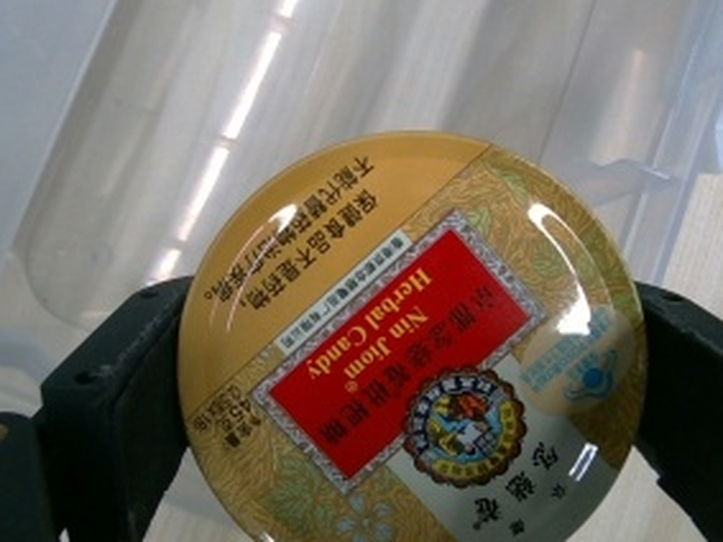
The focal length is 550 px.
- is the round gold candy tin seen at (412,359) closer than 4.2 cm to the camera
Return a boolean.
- False
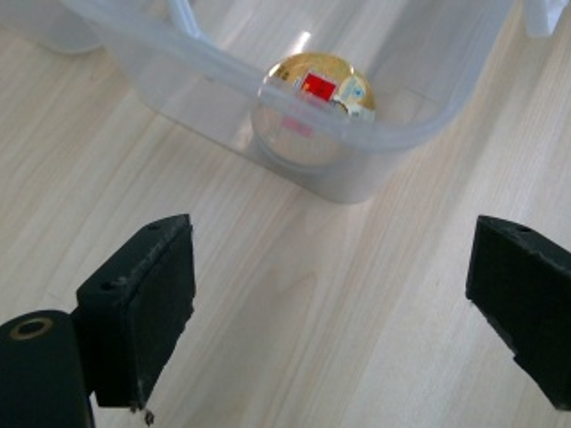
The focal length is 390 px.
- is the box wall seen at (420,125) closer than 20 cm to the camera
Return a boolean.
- True
